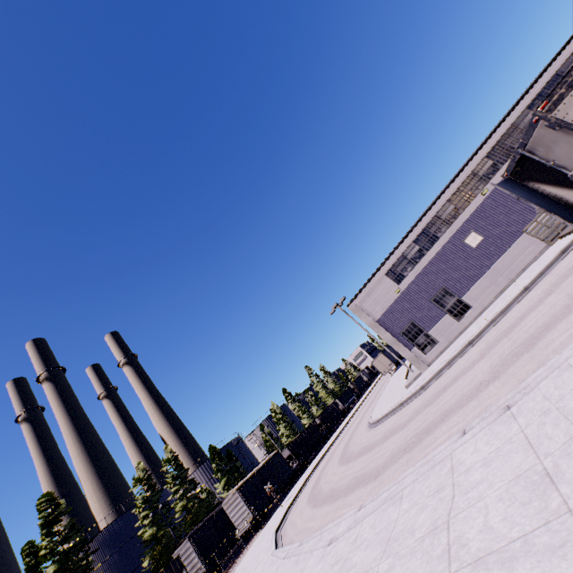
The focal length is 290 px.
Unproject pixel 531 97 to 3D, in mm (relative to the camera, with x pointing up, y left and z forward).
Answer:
(13343, -17254, 20188)

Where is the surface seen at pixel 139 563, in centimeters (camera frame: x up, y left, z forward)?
(-3443, 1830, 3559)

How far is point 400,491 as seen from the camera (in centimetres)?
858

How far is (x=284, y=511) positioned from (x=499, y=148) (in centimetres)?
3597

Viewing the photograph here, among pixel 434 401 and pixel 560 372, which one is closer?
pixel 560 372

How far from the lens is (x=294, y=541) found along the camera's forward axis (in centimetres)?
1627

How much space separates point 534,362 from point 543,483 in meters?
5.53

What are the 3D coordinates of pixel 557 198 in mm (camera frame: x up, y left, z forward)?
(1914, -5879, 6219)

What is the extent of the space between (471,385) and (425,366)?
11128mm

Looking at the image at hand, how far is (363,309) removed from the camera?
24.7m

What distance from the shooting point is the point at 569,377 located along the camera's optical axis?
600 centimetres

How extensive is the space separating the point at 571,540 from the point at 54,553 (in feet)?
153

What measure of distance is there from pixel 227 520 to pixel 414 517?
41764mm

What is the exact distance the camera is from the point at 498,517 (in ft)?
15.2

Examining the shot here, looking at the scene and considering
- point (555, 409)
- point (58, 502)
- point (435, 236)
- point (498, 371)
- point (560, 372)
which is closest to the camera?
point (555, 409)

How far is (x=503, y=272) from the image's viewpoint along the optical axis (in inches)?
803

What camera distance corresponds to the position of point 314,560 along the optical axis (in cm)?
1009

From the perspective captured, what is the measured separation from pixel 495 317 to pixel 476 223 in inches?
321

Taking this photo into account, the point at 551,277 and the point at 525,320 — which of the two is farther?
the point at 551,277

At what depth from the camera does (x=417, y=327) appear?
22.9 meters

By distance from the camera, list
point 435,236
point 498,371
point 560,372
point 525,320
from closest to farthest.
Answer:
1. point 560,372
2. point 498,371
3. point 525,320
4. point 435,236

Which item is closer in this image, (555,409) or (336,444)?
(555,409)

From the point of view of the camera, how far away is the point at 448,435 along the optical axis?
9.72 meters
